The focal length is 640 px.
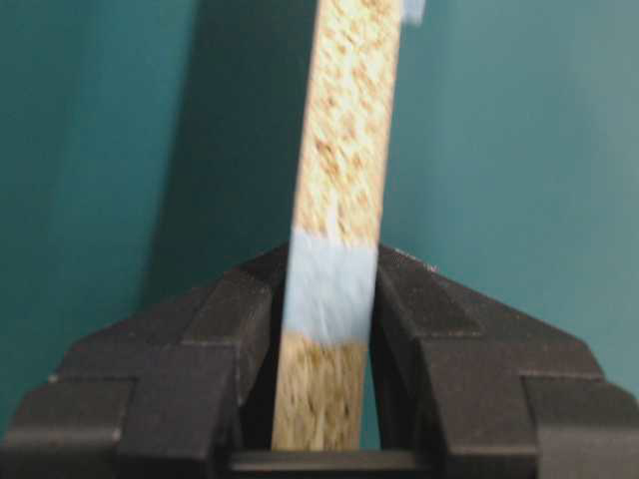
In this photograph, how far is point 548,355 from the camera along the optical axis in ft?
0.243

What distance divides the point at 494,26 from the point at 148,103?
99 mm

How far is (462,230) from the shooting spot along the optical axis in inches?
6.64

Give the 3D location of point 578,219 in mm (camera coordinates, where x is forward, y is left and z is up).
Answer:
(163, -70, 4)

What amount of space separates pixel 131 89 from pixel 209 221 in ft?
0.151

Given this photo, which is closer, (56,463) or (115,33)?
(56,463)

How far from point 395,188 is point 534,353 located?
0.332 ft

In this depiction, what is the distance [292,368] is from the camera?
3.90 inches

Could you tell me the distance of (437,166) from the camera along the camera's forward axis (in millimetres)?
170

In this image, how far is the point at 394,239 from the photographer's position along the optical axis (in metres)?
0.172

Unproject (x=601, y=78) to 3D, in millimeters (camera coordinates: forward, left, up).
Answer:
(162, -76, 40)

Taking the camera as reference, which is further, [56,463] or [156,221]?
[156,221]

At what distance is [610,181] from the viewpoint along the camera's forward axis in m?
0.162

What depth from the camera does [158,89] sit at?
0.606 ft

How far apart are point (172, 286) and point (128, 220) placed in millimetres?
24

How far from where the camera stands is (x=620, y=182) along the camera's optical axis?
0.162 m

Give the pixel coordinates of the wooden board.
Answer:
[345, 150]
